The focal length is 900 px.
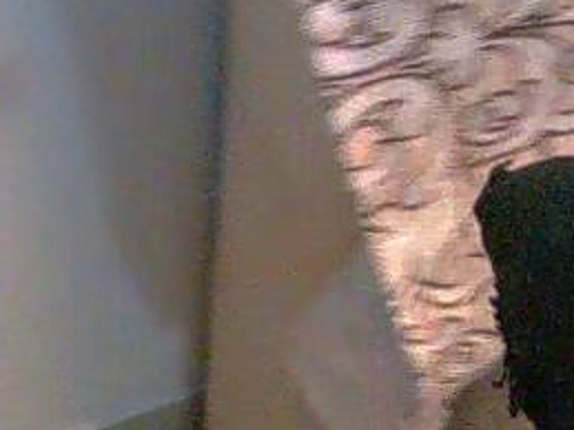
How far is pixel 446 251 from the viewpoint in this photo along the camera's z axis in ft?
0.785

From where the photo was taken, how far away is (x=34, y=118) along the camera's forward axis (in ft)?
1.444

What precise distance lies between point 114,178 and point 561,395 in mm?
433

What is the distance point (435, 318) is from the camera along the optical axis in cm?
24.8

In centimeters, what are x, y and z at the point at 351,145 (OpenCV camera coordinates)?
(1.5, -1.7, 21.7)

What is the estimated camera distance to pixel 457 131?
0.219 meters

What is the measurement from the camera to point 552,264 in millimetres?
96

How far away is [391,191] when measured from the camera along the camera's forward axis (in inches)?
8.93

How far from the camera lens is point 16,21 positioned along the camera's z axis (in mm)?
386

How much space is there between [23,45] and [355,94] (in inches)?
9.42

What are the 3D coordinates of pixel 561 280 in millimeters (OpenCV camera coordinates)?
(26, 6, 94)

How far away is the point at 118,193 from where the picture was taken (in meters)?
0.521

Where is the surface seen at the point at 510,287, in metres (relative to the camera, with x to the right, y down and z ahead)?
(0.023, 0.007, 0.104)

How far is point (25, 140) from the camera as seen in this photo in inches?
17.73
